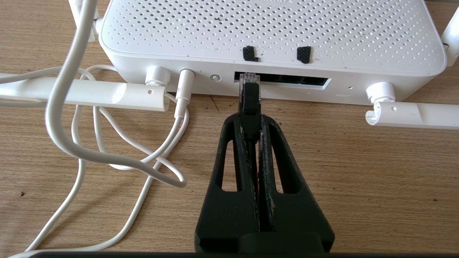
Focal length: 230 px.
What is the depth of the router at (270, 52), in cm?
13.6
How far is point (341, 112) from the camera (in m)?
0.160
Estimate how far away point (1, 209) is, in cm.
13.0
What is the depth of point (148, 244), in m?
0.125
